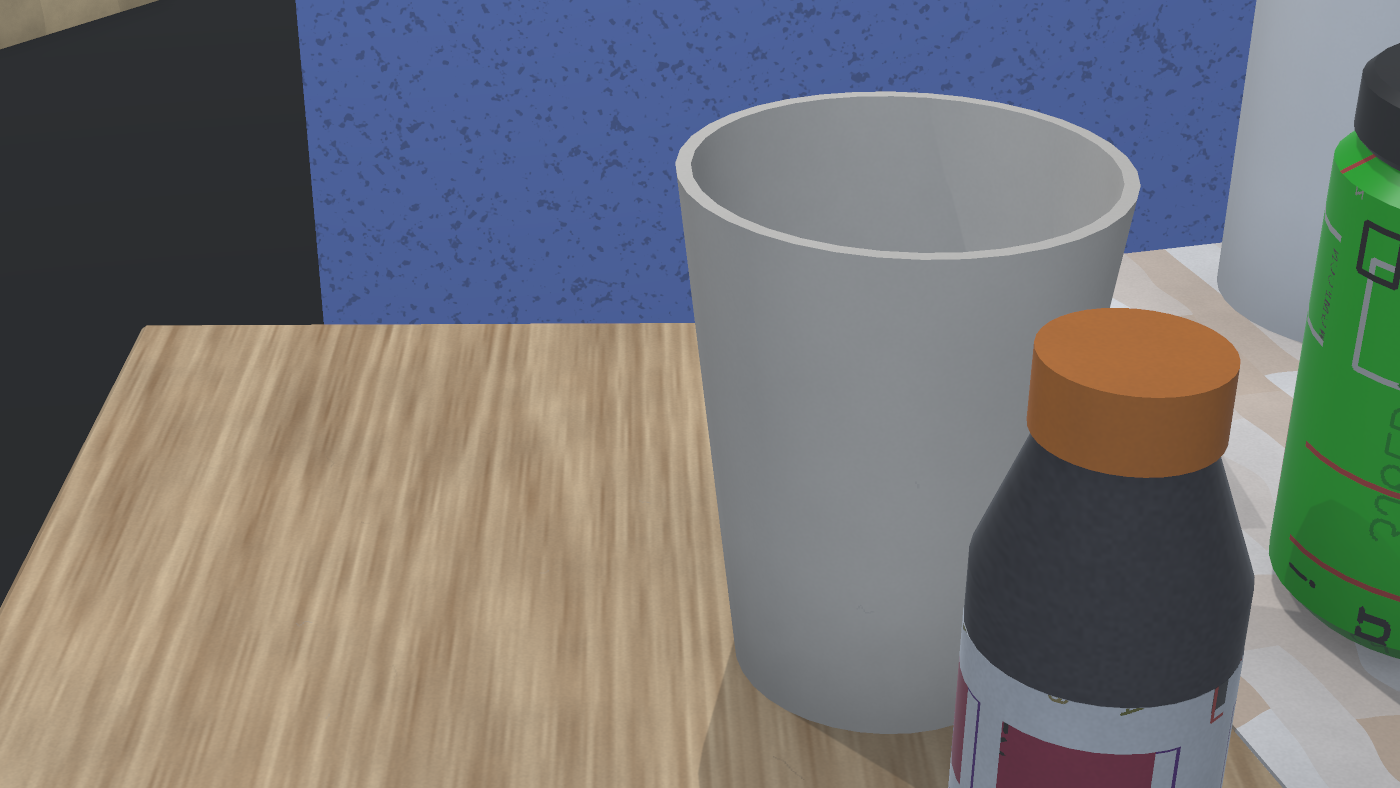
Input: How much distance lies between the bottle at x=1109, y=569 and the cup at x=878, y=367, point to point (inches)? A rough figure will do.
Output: 3
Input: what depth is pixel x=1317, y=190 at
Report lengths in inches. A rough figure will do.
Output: 22
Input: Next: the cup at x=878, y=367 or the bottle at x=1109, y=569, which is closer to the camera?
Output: bottle
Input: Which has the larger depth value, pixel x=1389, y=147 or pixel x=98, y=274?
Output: pixel x=98, y=274
